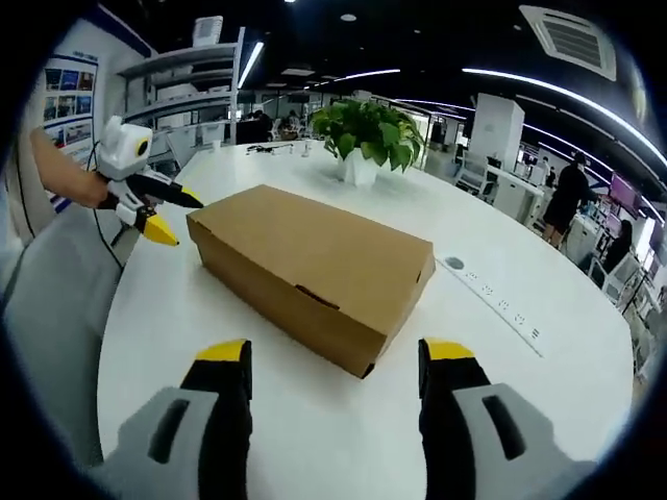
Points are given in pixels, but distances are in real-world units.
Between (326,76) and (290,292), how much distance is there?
7.298 metres

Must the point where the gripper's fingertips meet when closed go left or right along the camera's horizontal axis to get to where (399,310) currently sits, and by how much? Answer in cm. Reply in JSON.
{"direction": "right", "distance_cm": 3.8}

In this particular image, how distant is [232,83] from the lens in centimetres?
157.2

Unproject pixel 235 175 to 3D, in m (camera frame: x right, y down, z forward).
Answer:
(-0.371, -0.264, 0.732)

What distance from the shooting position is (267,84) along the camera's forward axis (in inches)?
209.46

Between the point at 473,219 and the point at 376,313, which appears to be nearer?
the point at 376,313

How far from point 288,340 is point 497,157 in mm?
5736

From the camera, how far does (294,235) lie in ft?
0.768

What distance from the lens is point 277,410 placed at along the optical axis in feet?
0.504

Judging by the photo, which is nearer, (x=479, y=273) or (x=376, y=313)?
(x=376, y=313)

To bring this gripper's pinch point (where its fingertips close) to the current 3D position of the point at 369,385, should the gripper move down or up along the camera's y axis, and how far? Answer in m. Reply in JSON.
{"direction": "down", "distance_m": 0.084}

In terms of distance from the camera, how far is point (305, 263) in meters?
0.196

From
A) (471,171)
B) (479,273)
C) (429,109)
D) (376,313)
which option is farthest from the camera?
(429,109)

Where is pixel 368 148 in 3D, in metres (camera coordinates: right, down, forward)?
(0.096, -0.275, 0.569)

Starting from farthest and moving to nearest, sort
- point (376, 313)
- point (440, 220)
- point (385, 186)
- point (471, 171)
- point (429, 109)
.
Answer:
point (429, 109) > point (471, 171) > point (385, 186) > point (440, 220) > point (376, 313)

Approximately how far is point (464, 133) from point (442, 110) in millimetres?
1132

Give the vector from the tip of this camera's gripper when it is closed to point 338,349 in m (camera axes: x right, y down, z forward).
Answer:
(-0.008, 0.037, 0.054)

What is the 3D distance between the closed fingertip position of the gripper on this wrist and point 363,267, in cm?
8.0

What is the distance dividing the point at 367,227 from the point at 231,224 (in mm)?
165

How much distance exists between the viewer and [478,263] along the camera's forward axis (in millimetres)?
384

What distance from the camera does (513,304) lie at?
28.2 centimetres

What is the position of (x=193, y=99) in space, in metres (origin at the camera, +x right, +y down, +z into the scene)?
(-1.403, -1.462, 1.478)

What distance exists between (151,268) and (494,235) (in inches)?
31.80

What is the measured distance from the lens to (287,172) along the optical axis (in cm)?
78.7

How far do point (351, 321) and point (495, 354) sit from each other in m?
0.227

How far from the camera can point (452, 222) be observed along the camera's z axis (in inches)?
21.28

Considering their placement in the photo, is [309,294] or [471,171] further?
[471,171]
